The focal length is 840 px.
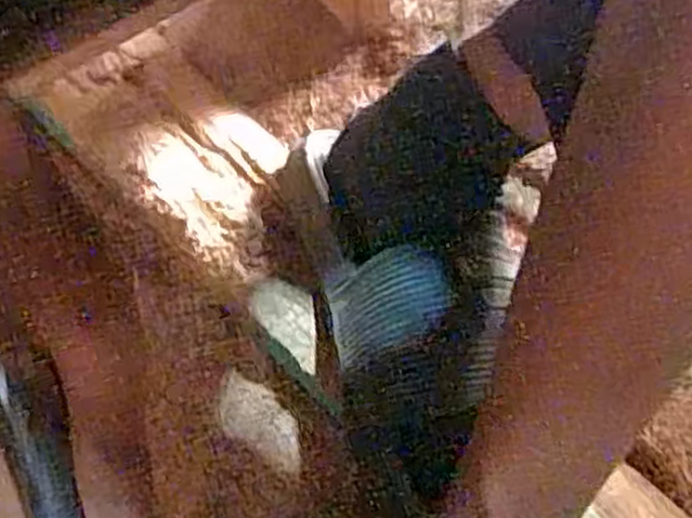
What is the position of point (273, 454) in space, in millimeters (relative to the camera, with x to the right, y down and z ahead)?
(-39, 107, 454)

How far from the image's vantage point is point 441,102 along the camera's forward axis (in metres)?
0.41

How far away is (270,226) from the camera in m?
0.47

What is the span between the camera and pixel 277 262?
1.519 ft

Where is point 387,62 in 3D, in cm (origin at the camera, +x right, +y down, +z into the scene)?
(2.9, -13.0, 57.6)

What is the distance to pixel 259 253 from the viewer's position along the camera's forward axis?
466 millimetres

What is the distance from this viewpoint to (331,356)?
432mm

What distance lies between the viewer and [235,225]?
0.47 meters

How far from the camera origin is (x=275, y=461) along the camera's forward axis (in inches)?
17.83

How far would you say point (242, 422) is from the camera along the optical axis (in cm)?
45.8

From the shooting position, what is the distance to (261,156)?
1.673ft
